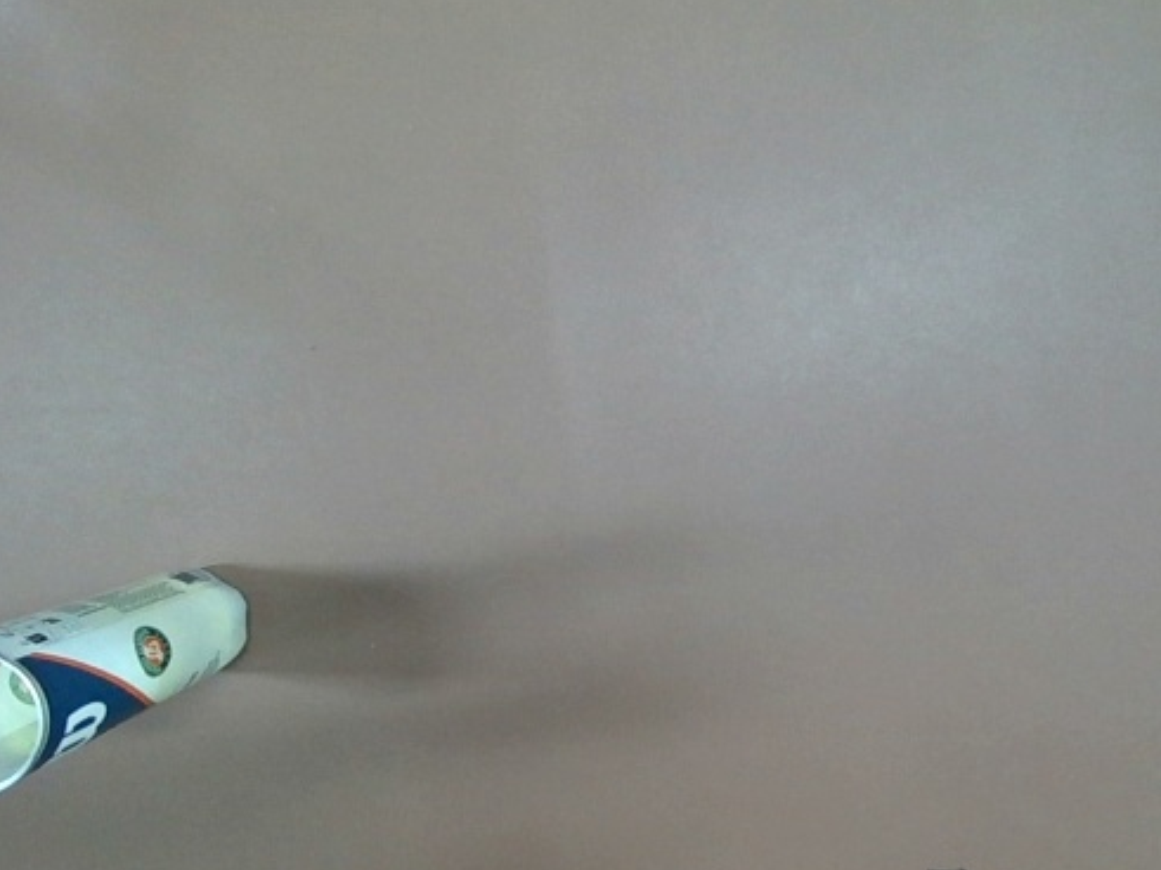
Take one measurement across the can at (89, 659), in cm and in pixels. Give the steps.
Actual size ≈ 6.9 cm
Edge pixels: (73, 606), (110, 729)
Size in pixels = √((110 - 73)² + (729 - 606)²) = 128 px
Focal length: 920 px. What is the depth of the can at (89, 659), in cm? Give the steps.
Distance from the camera = focal length · actual size / size in pixels = 920 · 6.9 / 128 = 49.6 cm
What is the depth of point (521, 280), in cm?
58.5
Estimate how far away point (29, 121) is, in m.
0.568
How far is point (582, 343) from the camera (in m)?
0.593
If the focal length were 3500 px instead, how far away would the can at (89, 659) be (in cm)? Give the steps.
Distance from the camera = focal length · actual size / size in pixels = 3500 · 6.9 / 128 = 188.7 cm
